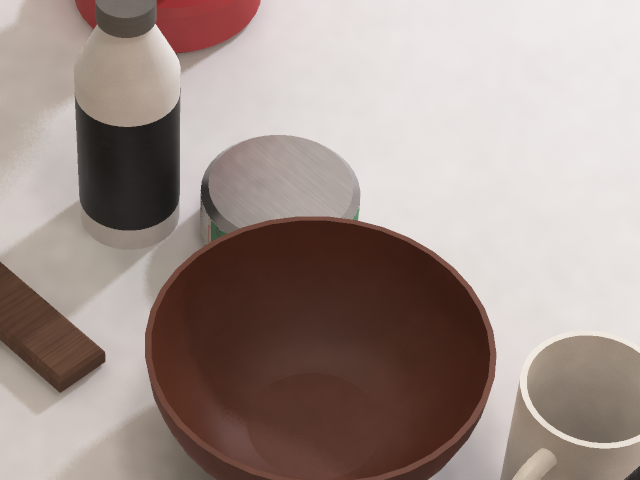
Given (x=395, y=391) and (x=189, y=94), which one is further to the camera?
(x=189, y=94)

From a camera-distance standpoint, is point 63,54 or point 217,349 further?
point 63,54

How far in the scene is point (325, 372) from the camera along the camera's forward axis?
1061 mm

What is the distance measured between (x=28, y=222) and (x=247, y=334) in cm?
15.0

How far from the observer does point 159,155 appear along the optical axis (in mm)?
1074

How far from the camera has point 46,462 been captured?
40.12 inches

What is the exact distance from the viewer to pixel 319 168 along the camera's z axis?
1117 mm

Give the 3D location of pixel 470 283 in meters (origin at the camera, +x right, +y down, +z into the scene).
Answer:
(0.080, 0.023, 1.114)

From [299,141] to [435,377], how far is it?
0.166 metres

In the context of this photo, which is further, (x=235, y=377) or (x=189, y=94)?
(x=189, y=94)

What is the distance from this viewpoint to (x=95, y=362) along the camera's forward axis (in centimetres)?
105.5

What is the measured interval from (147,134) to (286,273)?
0.327 ft

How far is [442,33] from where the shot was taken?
4.100 feet

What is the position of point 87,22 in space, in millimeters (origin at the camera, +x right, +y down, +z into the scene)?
(-137, -128, 1233)

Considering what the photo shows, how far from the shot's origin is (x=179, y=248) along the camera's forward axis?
112.0cm

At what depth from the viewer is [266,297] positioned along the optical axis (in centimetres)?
106.3

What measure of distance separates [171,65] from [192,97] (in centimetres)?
15.1

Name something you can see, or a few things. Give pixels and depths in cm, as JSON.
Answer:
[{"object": "bottle", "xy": [128, 127], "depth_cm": 105.1}]
